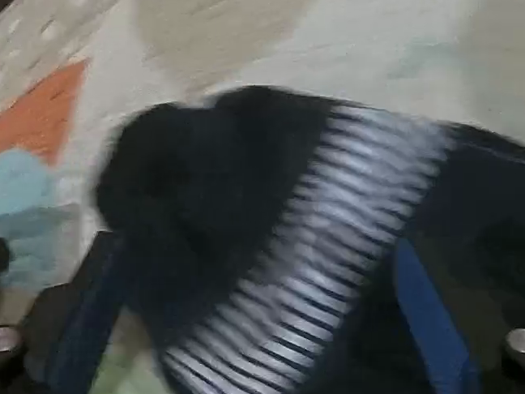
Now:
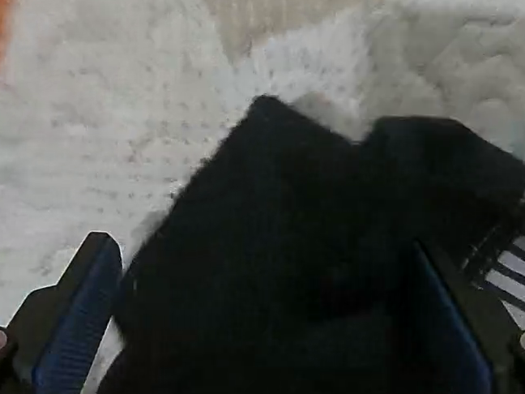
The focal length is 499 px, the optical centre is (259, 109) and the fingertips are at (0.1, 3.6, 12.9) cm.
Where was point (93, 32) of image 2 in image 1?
[120, 107]
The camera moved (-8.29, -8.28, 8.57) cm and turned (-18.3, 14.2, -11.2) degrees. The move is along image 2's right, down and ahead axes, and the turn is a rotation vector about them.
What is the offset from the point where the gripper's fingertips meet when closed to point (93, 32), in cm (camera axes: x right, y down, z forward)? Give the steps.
Same point in image 1: (120, 107)
Lens distortion: small
Without the rotation = (120, 107) rotated by (18.3, -14.2, 11.2) degrees = (-21, -115)
Parallax in y = -115 - 32 = -147 px
Pixels from centre = -115 - 109 = -224 px
Depth = (focal length * move down - pixels from centre * move ahead) / parallax = (499 * (-8.28) - (-224) * 8.57) / (-147) = (-4131.72 - (-1919.68)) / (-147) = -2212.04 / (-147) = 15.0 cm
Right of the camera ~ -5.2 cm
Down from the camera ~ -2.4 cm
Offset = (right, down, depth) - fingertips = (-5.2, -2.4, 15.0) - (0.1, 3.6, 12.9) = (-5.3, -6.0, 2.1) cm
Is that point where the fingertips would close? no
